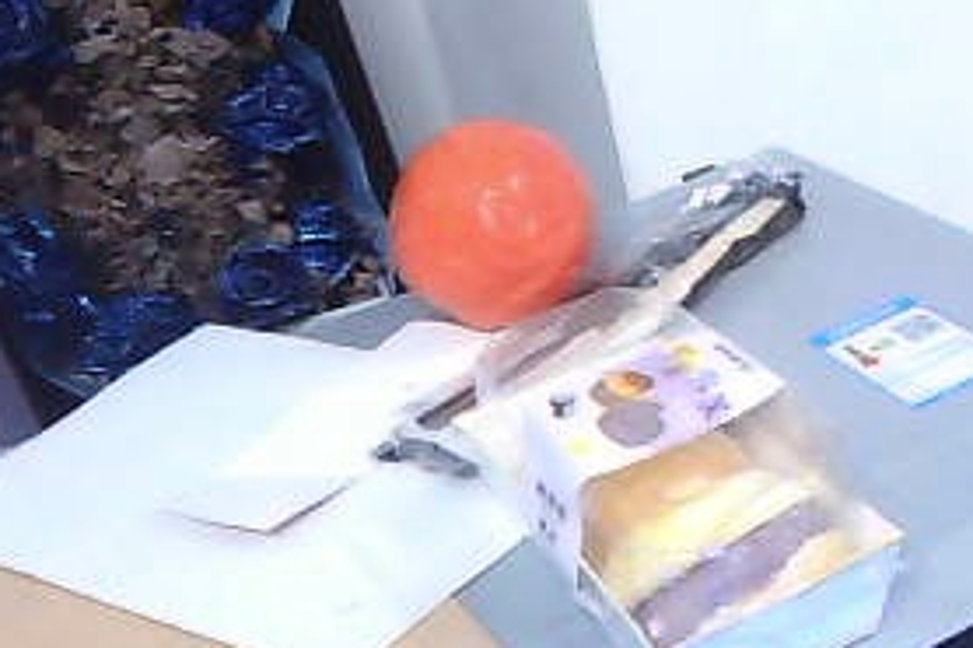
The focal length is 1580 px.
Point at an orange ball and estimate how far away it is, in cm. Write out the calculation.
Location: (491, 218)
Endpoints: (395, 269), (585, 178)
Span in the image = sqrt((585 - 395)**2 + (269 - 178)**2) = 211 px
Actual span ~ 7.8 cm
Depth = focal length * actual span / span in the image = 1580 * 7.8 / 211 = 58.4 cm
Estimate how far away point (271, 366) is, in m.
0.61
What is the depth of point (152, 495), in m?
0.54
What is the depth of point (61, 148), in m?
0.74
